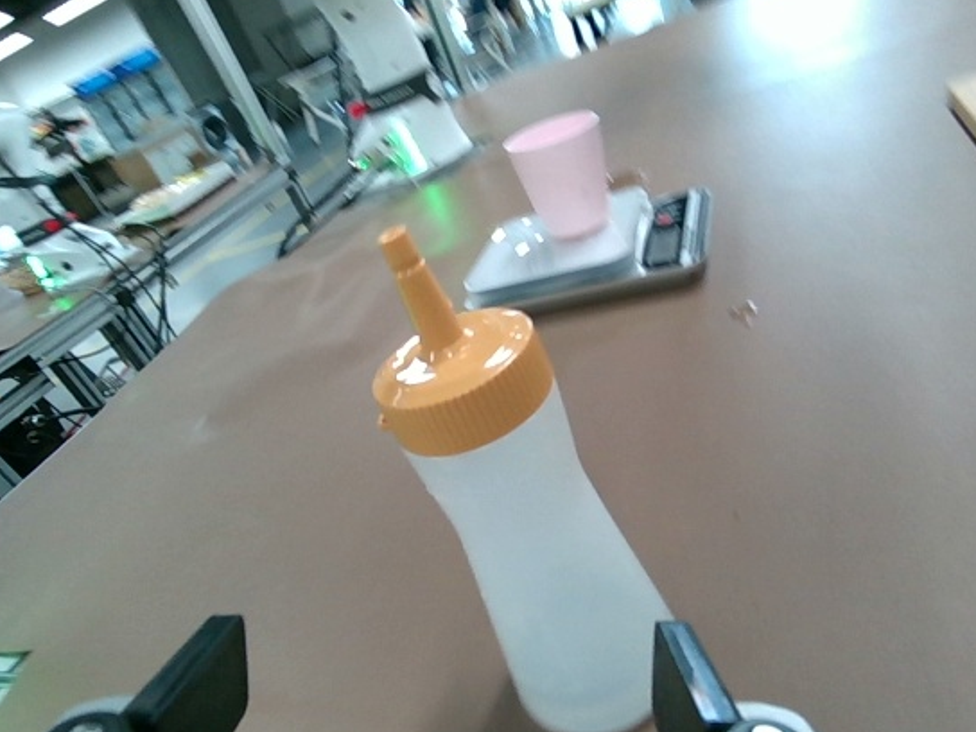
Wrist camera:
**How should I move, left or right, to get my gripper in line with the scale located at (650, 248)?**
right

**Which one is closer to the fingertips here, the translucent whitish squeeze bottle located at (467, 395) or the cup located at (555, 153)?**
the translucent whitish squeeze bottle

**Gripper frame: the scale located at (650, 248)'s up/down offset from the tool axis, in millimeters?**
119 millimeters up

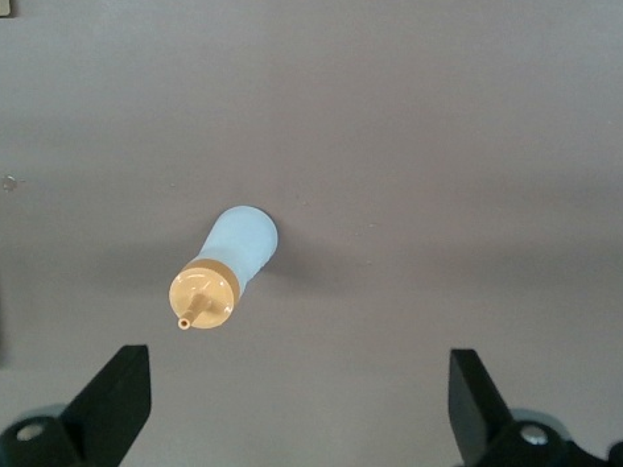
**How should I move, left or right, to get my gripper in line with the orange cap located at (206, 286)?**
left

